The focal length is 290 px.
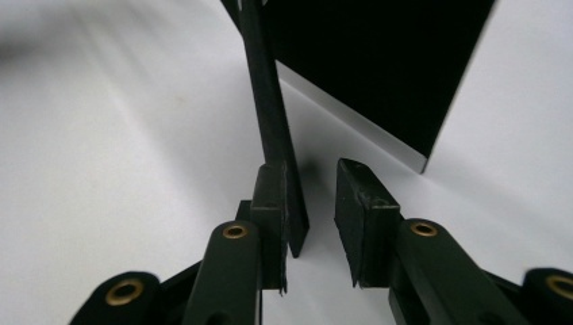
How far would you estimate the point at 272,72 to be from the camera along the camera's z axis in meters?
0.120

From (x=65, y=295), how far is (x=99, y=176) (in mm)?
77

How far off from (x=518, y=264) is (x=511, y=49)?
0.162m

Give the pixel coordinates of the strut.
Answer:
(266, 102)

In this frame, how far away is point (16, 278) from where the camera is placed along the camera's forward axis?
17.7cm

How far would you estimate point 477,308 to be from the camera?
0.048m

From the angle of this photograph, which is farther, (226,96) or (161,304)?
(226,96)

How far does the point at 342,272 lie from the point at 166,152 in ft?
0.467

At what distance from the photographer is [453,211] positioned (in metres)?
0.164

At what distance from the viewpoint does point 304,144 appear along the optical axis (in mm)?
198

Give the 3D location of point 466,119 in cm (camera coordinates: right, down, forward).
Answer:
(11.9, -2.8, 19.3)

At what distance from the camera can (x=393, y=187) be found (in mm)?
175

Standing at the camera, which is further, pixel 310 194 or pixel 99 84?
pixel 99 84

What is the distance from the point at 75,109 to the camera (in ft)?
0.798

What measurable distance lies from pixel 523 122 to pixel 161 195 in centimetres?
23.9

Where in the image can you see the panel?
[379, 61]

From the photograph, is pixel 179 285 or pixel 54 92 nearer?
pixel 179 285

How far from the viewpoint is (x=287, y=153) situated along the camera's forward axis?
0.396ft

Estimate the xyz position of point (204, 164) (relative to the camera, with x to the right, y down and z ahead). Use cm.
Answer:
(-5.5, 0.2, 20.0)
